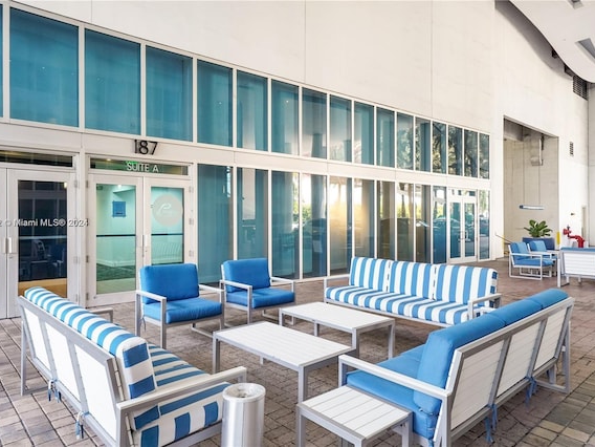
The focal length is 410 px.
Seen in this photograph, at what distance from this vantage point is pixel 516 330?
2.57 metres

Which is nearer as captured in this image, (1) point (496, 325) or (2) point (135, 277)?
(1) point (496, 325)

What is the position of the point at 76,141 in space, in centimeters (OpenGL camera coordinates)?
(-350, 130, -646)

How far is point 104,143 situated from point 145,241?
1.79 metres

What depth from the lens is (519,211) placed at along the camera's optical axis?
822 inches

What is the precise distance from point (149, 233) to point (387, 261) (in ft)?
13.8

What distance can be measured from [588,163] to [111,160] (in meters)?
25.2

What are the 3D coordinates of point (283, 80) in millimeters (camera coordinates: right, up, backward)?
(-315, 3148, -9066)

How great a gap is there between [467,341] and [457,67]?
1343cm

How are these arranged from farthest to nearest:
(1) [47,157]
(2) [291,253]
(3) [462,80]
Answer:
(3) [462,80] → (2) [291,253] → (1) [47,157]

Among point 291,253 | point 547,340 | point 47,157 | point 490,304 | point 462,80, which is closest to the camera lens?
point 547,340

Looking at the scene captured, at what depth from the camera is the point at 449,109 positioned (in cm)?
1339

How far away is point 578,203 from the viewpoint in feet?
72.0

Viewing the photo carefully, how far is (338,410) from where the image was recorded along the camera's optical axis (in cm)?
223

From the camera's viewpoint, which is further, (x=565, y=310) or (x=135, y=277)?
(x=135, y=277)

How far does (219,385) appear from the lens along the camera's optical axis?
244 centimetres

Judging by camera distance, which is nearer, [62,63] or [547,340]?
[547,340]

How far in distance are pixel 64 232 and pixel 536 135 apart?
2054 centimetres

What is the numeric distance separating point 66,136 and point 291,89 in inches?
191

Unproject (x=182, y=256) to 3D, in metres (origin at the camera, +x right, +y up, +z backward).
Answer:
(-2.17, -0.62, -7.75)

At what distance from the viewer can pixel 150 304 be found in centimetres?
485

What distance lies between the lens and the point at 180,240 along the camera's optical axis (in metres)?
7.72

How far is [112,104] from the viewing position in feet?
22.5
